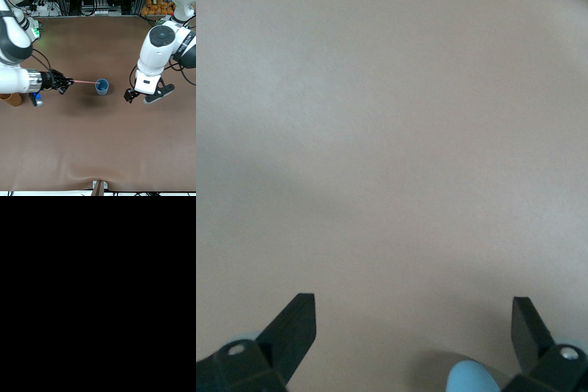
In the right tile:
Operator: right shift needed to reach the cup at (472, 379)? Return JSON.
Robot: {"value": true}
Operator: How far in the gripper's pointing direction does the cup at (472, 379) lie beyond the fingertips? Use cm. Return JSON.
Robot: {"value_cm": 22.4}
